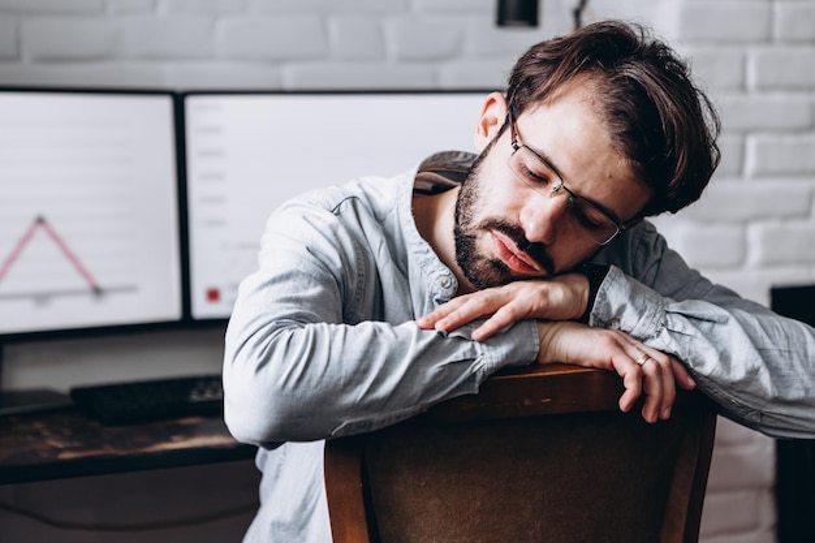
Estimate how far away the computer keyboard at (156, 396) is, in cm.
162.3
